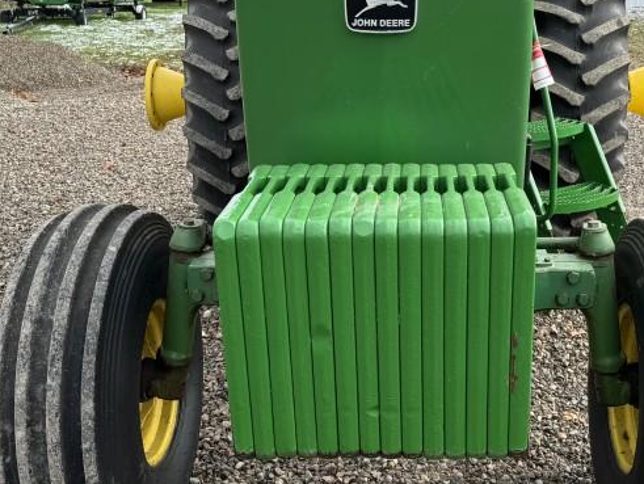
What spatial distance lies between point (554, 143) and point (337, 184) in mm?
784

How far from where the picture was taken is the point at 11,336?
6.68 feet

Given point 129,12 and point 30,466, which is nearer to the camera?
point 30,466

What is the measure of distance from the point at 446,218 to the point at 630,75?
188cm

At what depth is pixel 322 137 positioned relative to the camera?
218cm

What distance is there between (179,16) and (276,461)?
1446cm

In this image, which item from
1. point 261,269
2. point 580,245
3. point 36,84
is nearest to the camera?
point 261,269

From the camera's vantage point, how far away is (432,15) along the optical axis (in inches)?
79.8

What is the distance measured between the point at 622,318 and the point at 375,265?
73cm

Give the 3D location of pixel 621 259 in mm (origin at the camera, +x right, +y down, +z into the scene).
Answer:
(698, 40, 2107)

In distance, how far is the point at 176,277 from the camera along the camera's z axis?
2.23 metres

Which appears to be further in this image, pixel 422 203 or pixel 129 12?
pixel 129 12

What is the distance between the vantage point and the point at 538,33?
310 cm

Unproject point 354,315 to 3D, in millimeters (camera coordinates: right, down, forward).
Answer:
(67, 145, 1852)

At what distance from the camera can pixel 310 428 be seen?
1.97 m

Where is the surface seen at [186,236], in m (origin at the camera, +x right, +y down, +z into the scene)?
(-0.31, -0.01, 2.20)

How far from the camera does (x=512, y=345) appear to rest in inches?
73.7

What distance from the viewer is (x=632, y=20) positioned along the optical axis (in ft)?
44.2

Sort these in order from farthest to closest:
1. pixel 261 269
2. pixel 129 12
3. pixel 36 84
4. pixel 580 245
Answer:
pixel 129 12 → pixel 36 84 → pixel 580 245 → pixel 261 269

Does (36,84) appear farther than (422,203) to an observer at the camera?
Yes

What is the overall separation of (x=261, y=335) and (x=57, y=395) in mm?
461

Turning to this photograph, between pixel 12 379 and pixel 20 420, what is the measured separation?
0.28ft

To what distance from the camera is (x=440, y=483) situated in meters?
2.60
